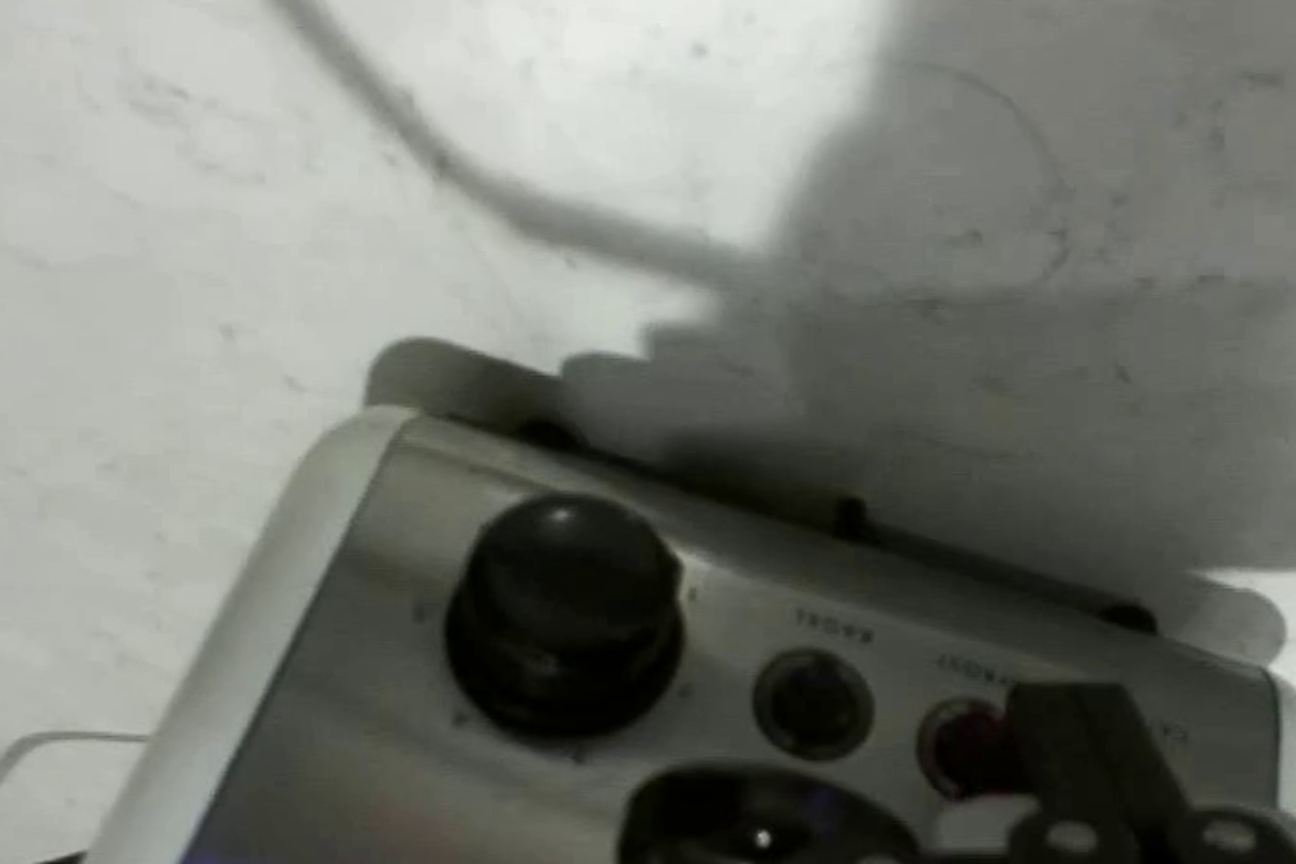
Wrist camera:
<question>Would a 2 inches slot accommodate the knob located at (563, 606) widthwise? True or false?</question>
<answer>True.</answer>
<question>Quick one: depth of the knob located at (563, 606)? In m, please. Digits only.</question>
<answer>0.166</answer>
